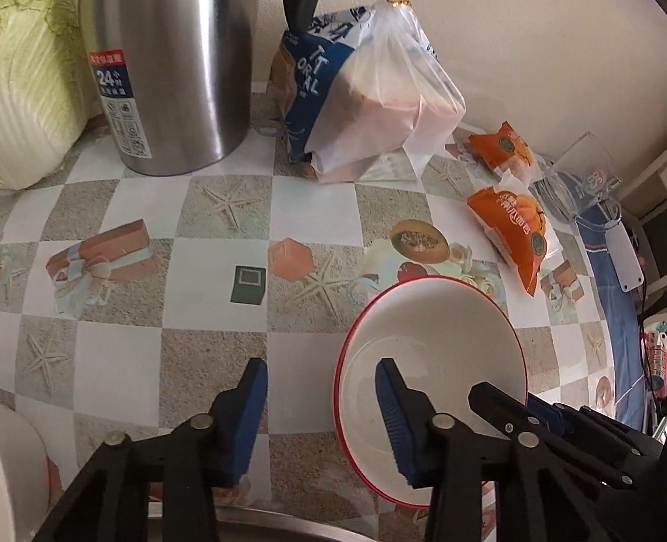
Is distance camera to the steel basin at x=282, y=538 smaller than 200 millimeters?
yep
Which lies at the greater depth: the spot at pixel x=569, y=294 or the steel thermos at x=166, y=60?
the spot at pixel x=569, y=294
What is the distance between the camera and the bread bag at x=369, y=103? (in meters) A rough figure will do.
roughly 0.15 meters
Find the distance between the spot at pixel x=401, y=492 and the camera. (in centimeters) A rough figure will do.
roughly 11 centimeters
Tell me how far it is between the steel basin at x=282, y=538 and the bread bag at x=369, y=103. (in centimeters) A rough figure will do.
roughly 22 centimeters
